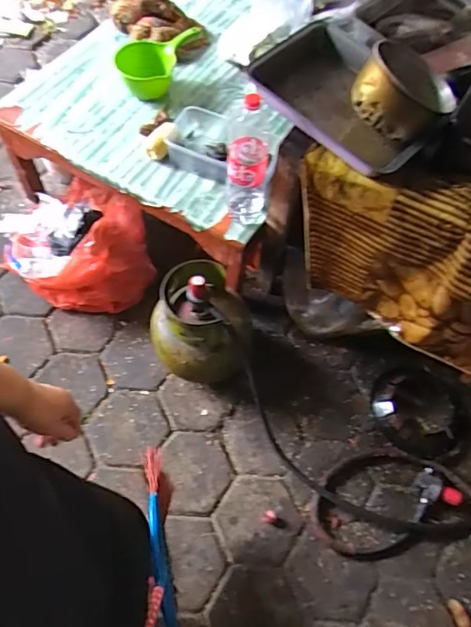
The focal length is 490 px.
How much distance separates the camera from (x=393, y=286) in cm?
106.0

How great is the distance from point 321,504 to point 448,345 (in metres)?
0.478

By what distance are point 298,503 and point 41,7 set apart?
2.128 m

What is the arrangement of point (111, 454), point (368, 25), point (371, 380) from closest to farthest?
point (368, 25) → point (111, 454) → point (371, 380)

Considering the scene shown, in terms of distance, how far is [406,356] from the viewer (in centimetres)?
135.4

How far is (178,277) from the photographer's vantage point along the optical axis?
47.31 inches

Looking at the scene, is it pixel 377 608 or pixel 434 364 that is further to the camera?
pixel 434 364

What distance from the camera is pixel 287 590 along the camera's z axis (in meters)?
1.085

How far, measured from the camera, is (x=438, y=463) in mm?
1203

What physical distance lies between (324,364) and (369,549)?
46.4 cm

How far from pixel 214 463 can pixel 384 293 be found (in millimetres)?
582

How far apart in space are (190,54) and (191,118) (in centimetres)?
28.4

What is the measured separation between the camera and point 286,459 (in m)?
1.216

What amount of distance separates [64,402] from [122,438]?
687mm

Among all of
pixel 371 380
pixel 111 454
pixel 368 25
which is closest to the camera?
pixel 368 25

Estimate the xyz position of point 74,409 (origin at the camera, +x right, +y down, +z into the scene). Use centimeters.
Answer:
(-20.3, 12.2, 61.4)

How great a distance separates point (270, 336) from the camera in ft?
4.490

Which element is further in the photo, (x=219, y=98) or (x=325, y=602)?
(x=219, y=98)

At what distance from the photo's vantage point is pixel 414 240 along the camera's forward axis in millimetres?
923

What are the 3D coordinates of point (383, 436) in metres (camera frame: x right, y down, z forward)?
(0.377, 0.314, 1.239)

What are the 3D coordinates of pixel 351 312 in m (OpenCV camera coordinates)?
(0.300, -0.003, 1.261)

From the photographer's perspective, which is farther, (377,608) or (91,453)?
(91,453)

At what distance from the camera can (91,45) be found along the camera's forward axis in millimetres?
1449
